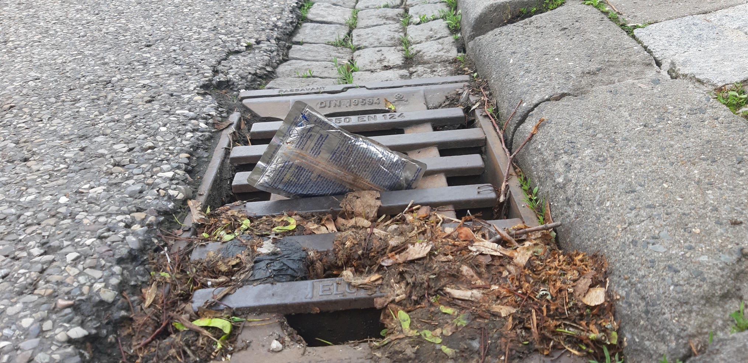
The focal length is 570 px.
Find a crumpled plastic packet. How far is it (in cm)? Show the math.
Location: (328, 161)
Opposite edges: (264, 153), (424, 171)
Apparent size = √((424 − 264)² + (171 − 153)²) = 161 px
Physical size ≈ 18.2 cm
Depth = focal length × physical size / apparent size = 570 × 18.2 / 161 = 64.4 cm
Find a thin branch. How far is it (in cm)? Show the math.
Location: (536, 228)
Opposite edges: (511, 234), (560, 223)
Apparent size = √((560 − 511)² + (234 − 223)²) = 50 px
Physical size ≈ 5.1 cm
Depth = focal length × physical size / apparent size = 570 × 5.1 / 50 = 58.1 cm
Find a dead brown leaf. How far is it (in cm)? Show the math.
Location: (491, 249)
Opposite edges: (468, 247), (515, 253)
Apparent size = √((515 − 468)² + (253 − 247)²) = 47 px
Physical size ≈ 4.8 cm
Depth = focal length × physical size / apparent size = 570 × 4.8 / 47 = 58.2 cm
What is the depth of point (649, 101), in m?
0.644
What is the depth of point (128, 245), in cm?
58.6
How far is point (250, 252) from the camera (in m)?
0.593
